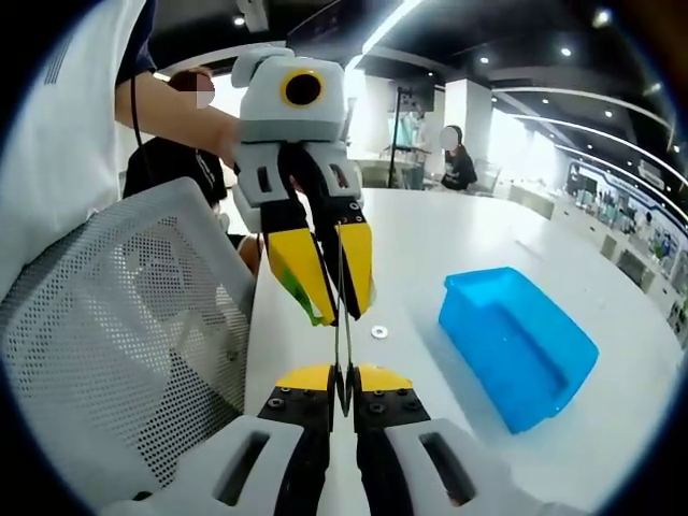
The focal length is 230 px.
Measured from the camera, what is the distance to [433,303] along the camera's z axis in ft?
0.831

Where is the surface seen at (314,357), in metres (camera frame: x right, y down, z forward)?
(-0.027, 0.082, 0.185)

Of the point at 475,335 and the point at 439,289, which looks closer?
the point at 475,335

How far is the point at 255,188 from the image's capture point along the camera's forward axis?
0.116 m

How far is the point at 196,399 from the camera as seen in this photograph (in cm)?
13.0

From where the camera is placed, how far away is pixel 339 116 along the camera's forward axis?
0.137 metres

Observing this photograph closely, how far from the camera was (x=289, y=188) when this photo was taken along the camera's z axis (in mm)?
125

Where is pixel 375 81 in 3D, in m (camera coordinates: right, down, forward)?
(0.537, -3.273, 3.099)

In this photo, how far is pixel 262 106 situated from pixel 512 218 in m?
0.838

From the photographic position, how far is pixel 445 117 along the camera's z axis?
344.4 centimetres

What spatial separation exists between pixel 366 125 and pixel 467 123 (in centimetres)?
190.1

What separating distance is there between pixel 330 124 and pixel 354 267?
0.347ft

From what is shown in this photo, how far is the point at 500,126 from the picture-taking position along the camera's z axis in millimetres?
3200

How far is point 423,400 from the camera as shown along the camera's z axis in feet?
0.486

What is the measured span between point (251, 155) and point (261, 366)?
16.4 cm

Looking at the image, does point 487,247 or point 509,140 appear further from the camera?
point 509,140

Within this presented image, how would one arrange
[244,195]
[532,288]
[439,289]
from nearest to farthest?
[244,195] < [532,288] < [439,289]

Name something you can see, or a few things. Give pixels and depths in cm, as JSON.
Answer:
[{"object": "washer", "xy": [378, 331], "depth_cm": 21.4}]
